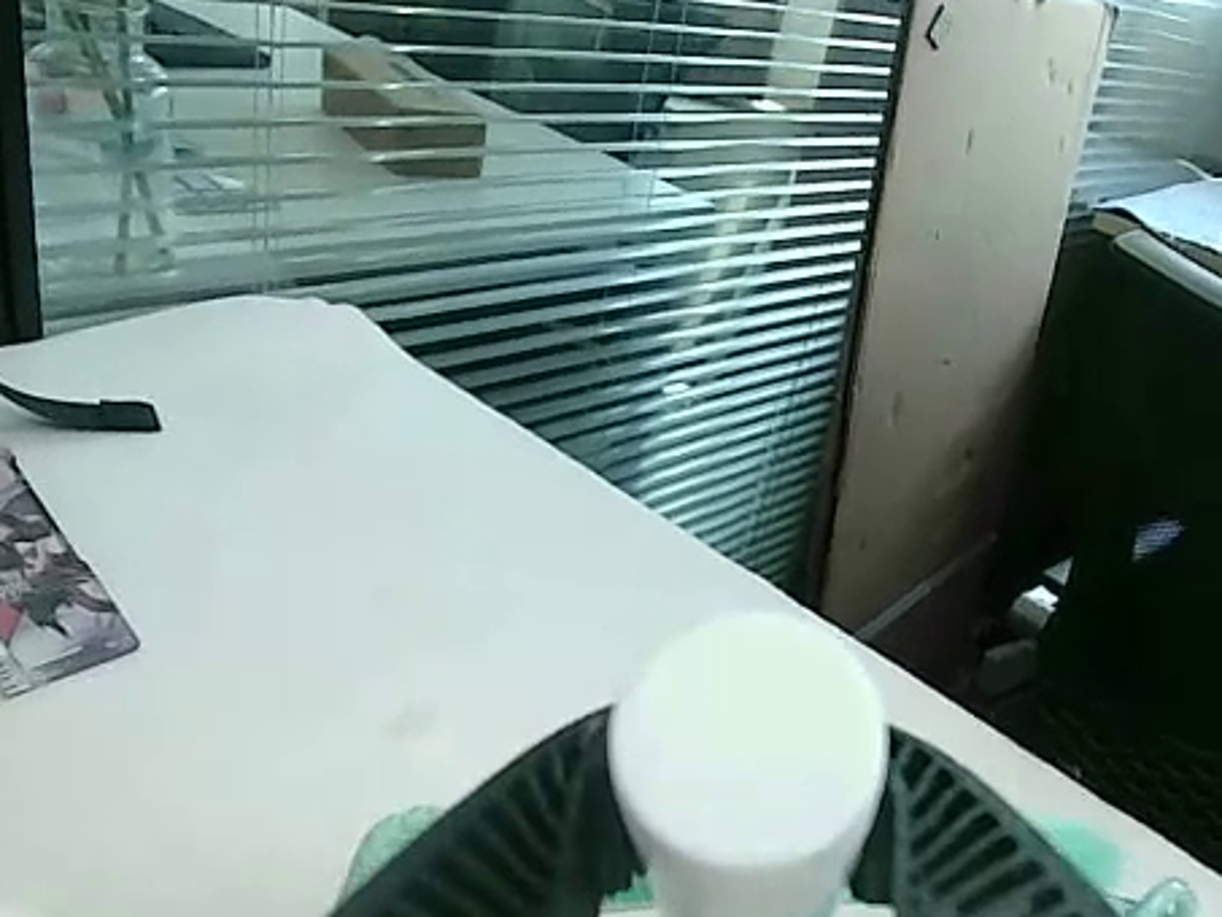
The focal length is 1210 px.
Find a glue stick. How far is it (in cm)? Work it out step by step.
Position in the image: (745, 759)
Endpoints: (636, 842), (886, 757)
Size in the image = √((886 − 636)² + (842 − 757)²) = 264 px
Real size ≈ 2.6 cm
Depth = focal length × real size / size in the image = 1210 × 2.6 / 264 = 11.9 cm
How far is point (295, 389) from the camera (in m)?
0.679
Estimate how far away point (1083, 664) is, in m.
0.799
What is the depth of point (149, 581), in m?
0.513
